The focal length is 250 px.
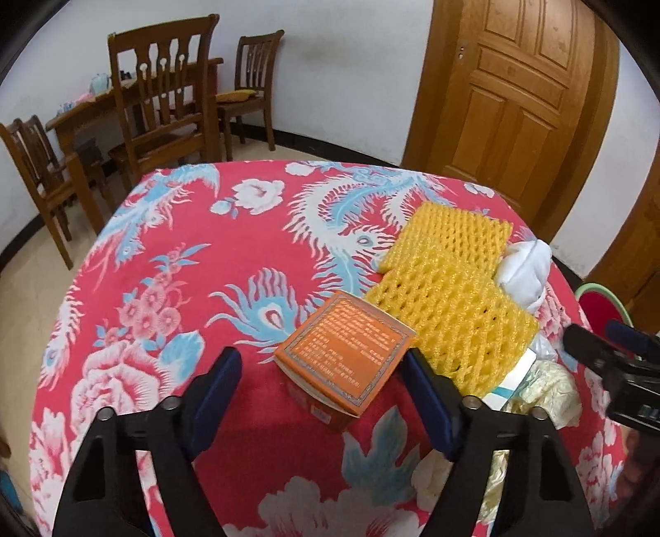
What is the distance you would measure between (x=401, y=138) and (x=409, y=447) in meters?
1.476

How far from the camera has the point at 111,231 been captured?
206 mm

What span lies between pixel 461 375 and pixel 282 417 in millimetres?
94

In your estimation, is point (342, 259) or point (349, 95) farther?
point (349, 95)

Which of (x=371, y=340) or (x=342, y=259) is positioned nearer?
(x=371, y=340)

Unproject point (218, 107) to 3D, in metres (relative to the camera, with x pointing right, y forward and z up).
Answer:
(-0.613, 1.127, 1.016)

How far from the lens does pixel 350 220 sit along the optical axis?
238 millimetres

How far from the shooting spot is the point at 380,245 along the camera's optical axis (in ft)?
0.718

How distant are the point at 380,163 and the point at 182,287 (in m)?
1.491

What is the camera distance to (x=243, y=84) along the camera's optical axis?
4.439 ft

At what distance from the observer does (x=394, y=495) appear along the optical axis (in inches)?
3.79

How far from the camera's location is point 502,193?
1.191 meters

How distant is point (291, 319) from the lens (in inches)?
6.45

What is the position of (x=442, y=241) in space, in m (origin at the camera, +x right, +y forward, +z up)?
(0.081, 0.162, 0.029)

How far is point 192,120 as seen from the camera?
75.7 cm

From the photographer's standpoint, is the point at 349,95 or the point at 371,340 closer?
the point at 371,340

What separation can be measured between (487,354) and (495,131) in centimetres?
153.1

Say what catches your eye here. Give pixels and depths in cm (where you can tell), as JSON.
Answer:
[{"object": "wooden door", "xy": [516, 91]}, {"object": "red flowered tablecloth", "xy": [173, 256], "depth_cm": 18.9}, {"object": "orange box", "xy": [347, 351], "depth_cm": 10.4}, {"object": "white cloth", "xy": [522, 269], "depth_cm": 12.9}]
